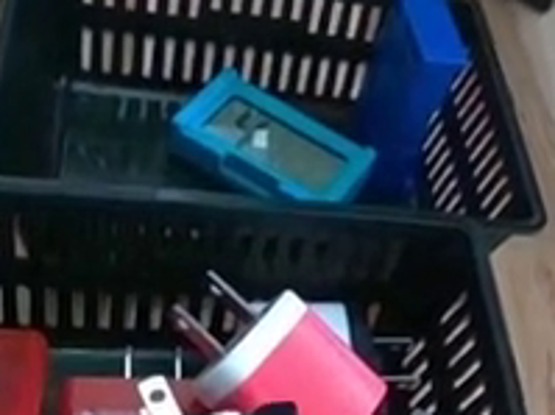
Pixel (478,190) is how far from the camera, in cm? It's about 28.0 centimetres away.
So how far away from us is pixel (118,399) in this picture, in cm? Roughly 20.8 centimetres.
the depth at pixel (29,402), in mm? It's about 185 millimetres away.
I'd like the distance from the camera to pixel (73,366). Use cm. Roughly 25.3 centimetres.
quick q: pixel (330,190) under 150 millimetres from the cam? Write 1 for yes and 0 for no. 0
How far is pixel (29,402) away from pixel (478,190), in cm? Just about 15.4 centimetres.
